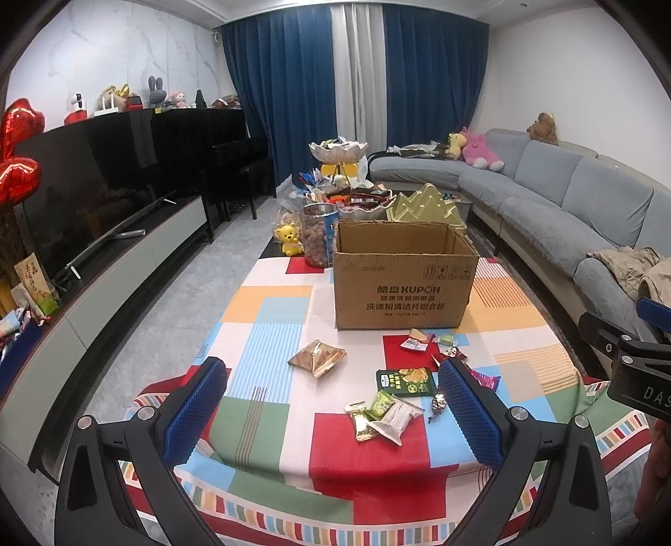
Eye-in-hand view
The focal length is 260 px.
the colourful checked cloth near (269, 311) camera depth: 52 cm
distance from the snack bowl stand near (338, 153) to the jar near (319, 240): 32 cm
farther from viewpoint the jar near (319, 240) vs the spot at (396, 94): the spot at (396, 94)
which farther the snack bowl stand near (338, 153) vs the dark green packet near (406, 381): the snack bowl stand
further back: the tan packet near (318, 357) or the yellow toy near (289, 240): the yellow toy
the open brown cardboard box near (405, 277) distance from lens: 38 cm
